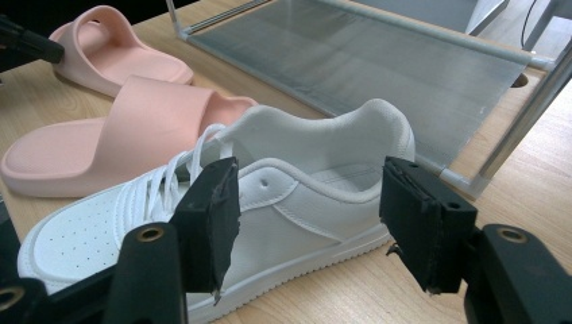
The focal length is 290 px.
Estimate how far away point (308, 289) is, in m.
0.213
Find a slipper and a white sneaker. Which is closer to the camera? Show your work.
Slipper: pixel (78, 157), depth ≈ 27.3 cm
White sneaker: pixel (310, 161), depth ≈ 23.7 cm
Compare the depths: 23.7 < 27.3
Closer: white sneaker
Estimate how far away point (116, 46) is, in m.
0.419
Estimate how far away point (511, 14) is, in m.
1.854
